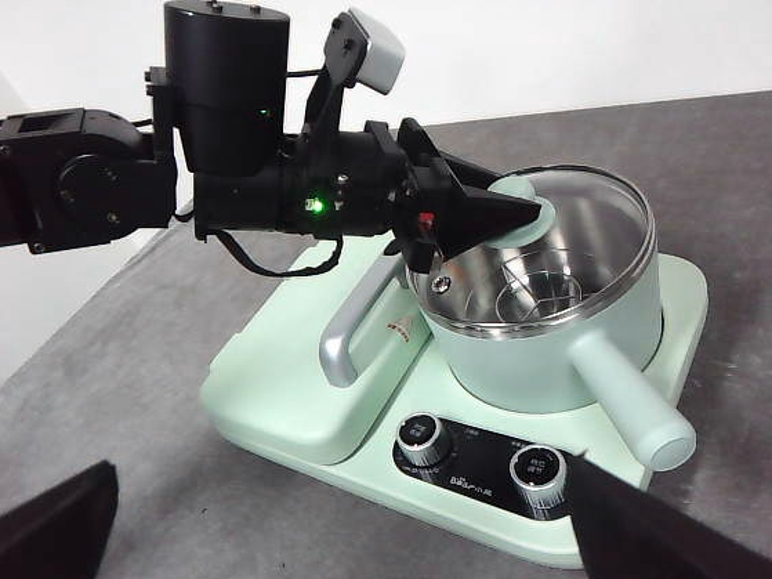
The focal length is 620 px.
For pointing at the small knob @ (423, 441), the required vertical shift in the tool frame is down.
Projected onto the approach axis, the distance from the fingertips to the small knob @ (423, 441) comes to 26 centimetres.
